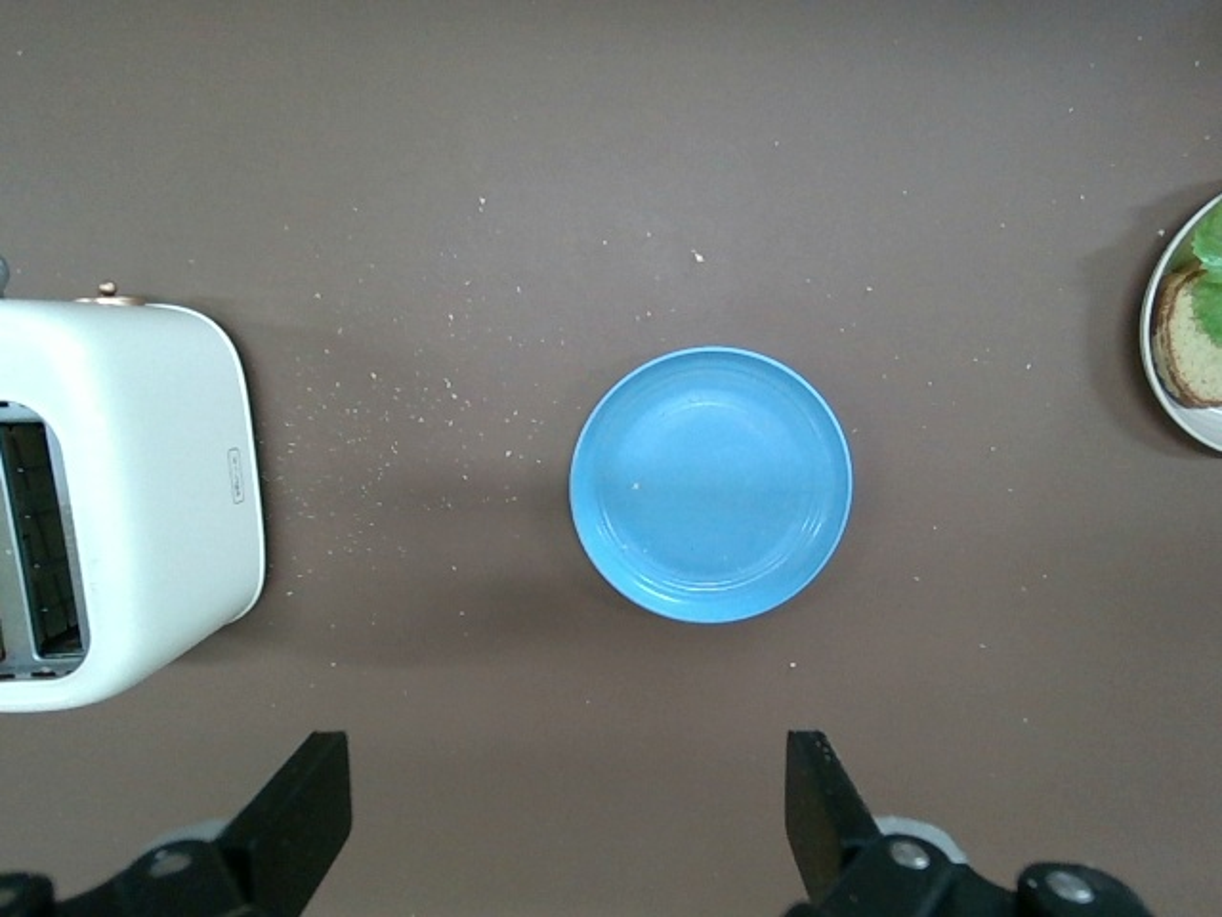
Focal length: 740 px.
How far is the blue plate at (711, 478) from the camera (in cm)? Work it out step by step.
True size ≈ 19.7 cm
Opposite edges: (612, 584), (809, 386)
Apparent size = √((809 - 612)² + (584 - 386)²) = 279 px
Distance = focal length × true size / apparent size = 740 × 19.7 / 279 = 52.3 cm
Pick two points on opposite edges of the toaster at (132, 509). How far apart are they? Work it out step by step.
True size ≈ 23.3 cm
Opposite edges: (132, 298), (132, 684)
Apparent size = 684 - 298 = 386 px
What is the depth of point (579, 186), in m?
0.51
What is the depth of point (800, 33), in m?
0.49
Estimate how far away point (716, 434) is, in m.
0.53
